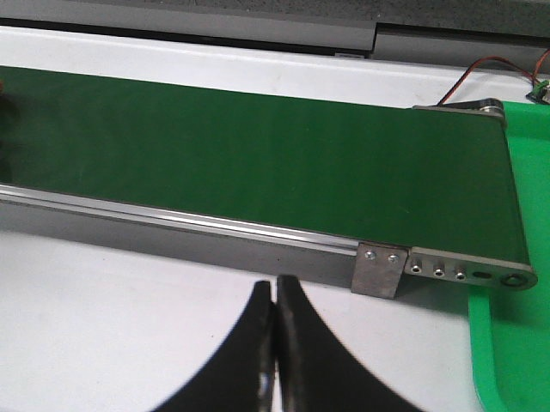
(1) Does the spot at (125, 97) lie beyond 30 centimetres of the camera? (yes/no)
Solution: Yes
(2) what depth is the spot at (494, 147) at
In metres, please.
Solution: About 0.331 metres
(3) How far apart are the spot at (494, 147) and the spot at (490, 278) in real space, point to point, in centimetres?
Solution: About 11.1 centimetres
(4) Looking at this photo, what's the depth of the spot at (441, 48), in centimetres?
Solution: About 47.6 centimetres
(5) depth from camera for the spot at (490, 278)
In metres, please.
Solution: About 0.278 metres
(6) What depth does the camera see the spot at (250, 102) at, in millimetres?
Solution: About 377 millimetres
